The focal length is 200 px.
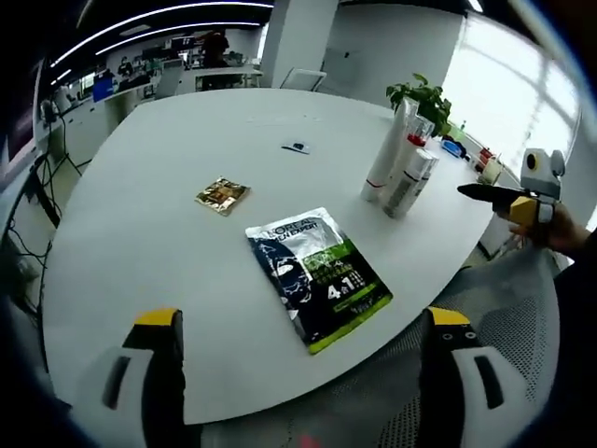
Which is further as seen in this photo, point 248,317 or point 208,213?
point 208,213

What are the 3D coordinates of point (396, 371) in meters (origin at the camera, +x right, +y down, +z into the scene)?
(0.100, 0.158, 0.146)

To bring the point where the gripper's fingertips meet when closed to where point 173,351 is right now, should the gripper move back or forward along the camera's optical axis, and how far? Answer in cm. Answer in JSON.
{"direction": "back", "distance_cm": 6.5}

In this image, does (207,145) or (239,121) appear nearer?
(207,145)

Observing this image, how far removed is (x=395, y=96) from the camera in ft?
2.64

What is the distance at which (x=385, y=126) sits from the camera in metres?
0.79

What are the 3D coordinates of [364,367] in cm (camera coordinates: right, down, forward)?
(6.3, 14.8, 15.5)

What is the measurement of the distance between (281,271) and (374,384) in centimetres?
16.1

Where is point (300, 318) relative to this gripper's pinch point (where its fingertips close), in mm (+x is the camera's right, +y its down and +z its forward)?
(1, 43, 52)

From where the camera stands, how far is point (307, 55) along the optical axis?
6.877 ft

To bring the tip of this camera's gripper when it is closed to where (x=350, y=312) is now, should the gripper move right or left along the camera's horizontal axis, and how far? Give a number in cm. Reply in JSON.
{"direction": "right", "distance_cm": 5.3}

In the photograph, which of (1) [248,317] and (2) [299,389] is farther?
(1) [248,317]

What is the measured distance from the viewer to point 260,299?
0.604ft

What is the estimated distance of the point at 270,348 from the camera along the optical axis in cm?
15.2

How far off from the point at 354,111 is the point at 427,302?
0.93m

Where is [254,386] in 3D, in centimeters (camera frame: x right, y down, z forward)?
(-4.2, 14.3, 12.3)

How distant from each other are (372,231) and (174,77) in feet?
7.19

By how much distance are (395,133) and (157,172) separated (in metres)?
0.41

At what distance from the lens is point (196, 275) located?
18.4 centimetres

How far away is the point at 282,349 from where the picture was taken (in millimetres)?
154

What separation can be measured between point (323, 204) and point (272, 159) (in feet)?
0.48

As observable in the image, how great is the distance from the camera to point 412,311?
0.20m

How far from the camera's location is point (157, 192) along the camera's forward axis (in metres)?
0.25

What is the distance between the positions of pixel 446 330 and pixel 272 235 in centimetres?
21.0

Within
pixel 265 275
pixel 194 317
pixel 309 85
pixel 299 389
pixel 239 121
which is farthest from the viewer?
pixel 309 85

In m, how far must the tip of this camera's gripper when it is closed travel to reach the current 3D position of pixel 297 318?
0.07

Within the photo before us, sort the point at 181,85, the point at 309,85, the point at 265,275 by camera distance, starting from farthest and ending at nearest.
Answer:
the point at 181,85 → the point at 309,85 → the point at 265,275
